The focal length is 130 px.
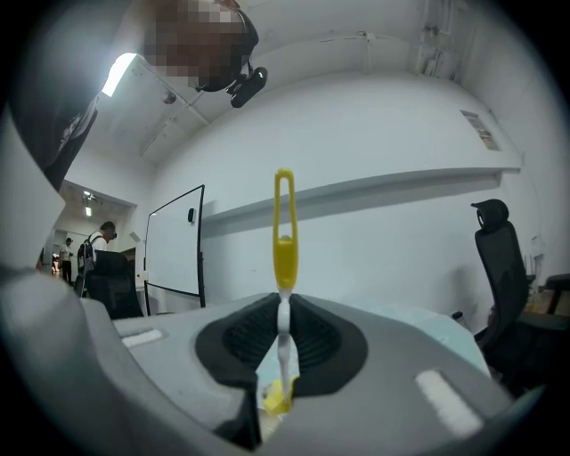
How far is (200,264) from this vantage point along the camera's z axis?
2.925 feet

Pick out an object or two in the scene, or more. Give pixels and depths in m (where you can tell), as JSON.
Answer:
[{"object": "yellow brush", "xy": [284, 234]}, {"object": "whiteboard", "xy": [174, 240], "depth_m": 1.044}]

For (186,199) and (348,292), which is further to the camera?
(186,199)

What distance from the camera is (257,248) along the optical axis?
42.17 inches

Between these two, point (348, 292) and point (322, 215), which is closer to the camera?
point (348, 292)

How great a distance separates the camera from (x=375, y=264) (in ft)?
2.55

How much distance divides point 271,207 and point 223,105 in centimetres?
177.0

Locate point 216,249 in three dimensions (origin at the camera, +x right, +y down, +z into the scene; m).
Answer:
(-0.671, 0.247, 1.209)

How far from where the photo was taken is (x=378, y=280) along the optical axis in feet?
2.44

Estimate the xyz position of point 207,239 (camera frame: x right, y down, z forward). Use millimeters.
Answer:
(-808, 153, 1273)

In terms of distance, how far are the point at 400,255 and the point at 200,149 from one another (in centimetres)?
239.4

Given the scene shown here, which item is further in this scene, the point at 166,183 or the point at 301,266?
the point at 166,183

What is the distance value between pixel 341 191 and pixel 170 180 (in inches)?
91.53

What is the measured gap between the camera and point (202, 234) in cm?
131.6

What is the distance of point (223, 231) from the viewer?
1.22 metres

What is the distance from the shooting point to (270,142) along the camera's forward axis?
1.09 meters

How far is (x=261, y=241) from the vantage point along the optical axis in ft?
3.52

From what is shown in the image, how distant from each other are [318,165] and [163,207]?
1.71 metres
